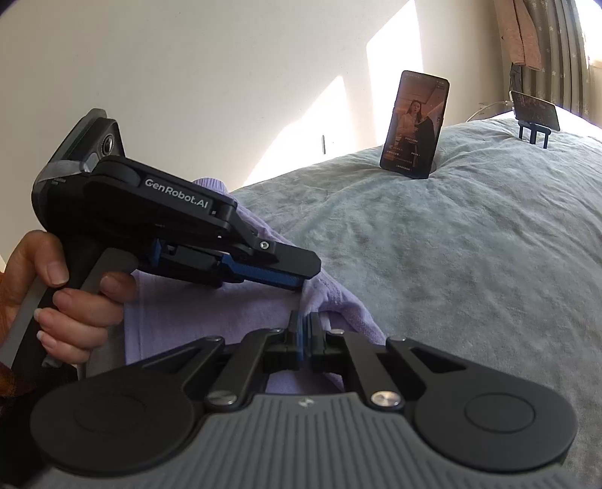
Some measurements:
the spot at column 364, row 373 vs the spot at column 209, row 142, which is further away
Answer in a sentence.
Of the spot at column 364, row 373 and the spot at column 209, row 142, the camera is farther from the spot at column 209, row 142.
Determine whether the spot at column 79, row 280 is located at a distance greater than 0.081m from the camera.
Yes
Find the grey bed and give the pixel.
column 452, row 244
